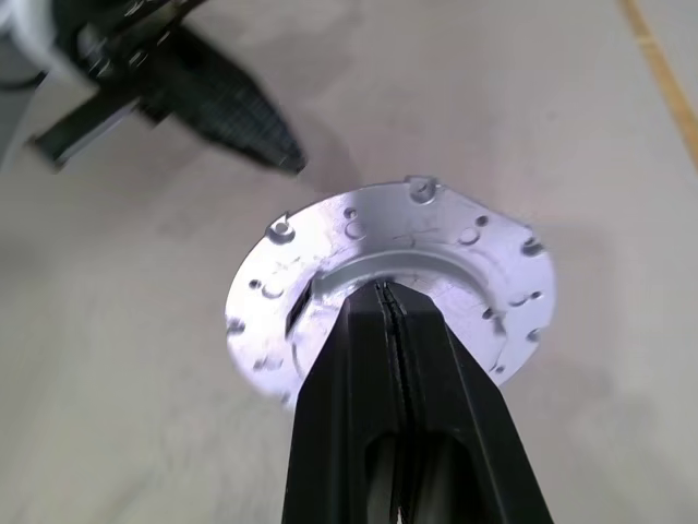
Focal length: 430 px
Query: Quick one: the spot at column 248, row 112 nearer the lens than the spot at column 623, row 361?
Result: Yep
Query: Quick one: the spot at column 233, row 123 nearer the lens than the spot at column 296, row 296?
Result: Nope
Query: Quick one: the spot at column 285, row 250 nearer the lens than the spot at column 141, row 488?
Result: Yep
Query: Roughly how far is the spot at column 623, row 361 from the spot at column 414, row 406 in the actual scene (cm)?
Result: Roughly 18 cm
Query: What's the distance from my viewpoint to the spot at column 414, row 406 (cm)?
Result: Roughly 6 cm
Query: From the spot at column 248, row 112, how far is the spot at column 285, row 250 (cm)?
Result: Roughly 8 cm
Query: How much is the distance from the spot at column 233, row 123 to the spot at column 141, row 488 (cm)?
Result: Roughly 15 cm
